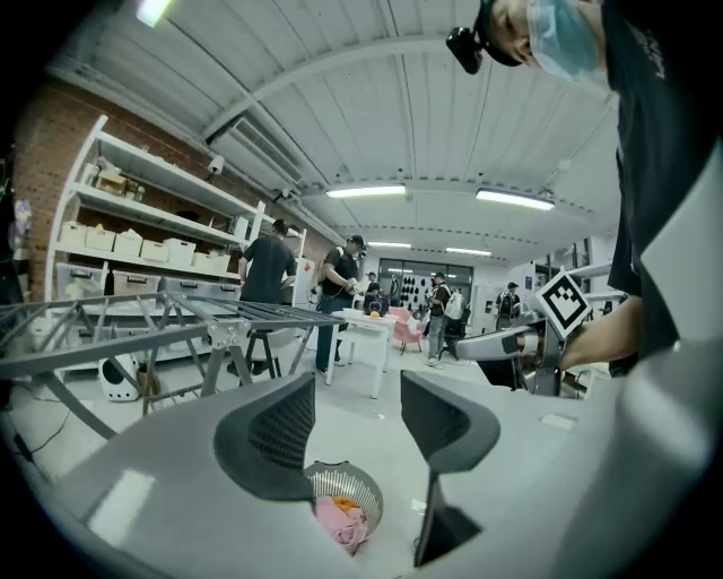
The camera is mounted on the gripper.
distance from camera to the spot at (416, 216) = 3.47 m
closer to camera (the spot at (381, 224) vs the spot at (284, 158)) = the spot at (284, 158)
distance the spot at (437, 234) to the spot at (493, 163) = 2.65 m
